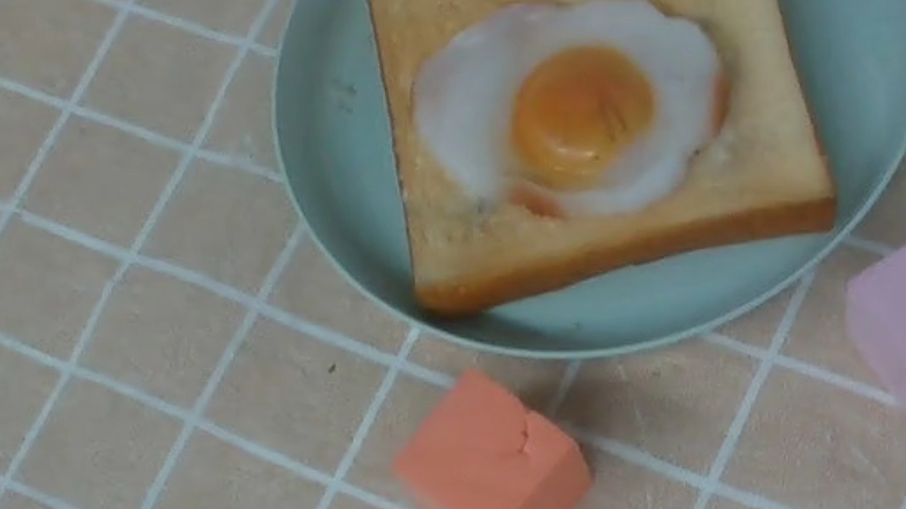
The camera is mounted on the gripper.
Query: For my lab report, what is the width of the egg?
A. 6.7 inches
B. 3.4 inches
Result: B.
Query: Distance of the egg from the lens?
A. 31.0 inches
B. 17.2 inches
C. 100.2 inches
D. 55.7 inches
Result: B.
Query: Say the depth of the toast.
A. 16.9 inches
B. 8.1 inches
Result: A.
